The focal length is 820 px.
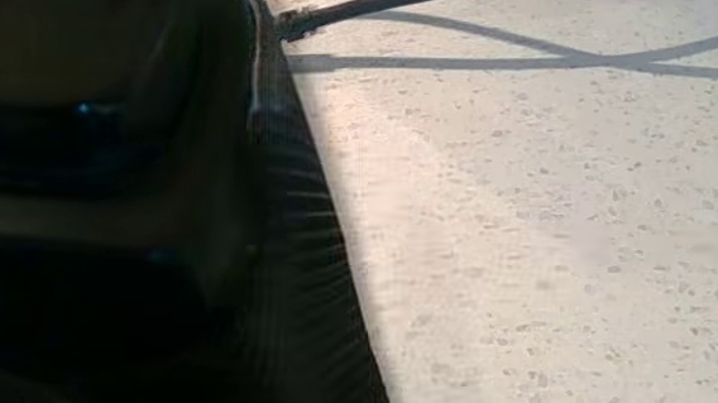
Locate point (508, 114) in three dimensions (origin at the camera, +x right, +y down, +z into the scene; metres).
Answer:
(0.059, -0.034, 0.317)

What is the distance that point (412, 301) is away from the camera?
0.854ft

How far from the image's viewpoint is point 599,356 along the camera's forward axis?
25.1cm

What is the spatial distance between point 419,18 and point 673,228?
5.49 inches

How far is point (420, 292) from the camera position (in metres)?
0.26

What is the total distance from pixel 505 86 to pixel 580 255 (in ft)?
0.28

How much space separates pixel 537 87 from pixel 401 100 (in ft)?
0.19

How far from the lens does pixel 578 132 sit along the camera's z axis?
31.3 cm

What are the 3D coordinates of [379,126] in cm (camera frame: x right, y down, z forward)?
(0.8, -2.8, 30.6)

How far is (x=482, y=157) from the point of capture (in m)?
0.30

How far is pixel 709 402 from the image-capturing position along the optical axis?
0.24 meters

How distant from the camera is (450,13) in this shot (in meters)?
0.36

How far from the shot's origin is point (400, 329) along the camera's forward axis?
0.25m

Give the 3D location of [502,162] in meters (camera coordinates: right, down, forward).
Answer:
(0.054, -0.015, 0.300)

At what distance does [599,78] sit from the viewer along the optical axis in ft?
1.10
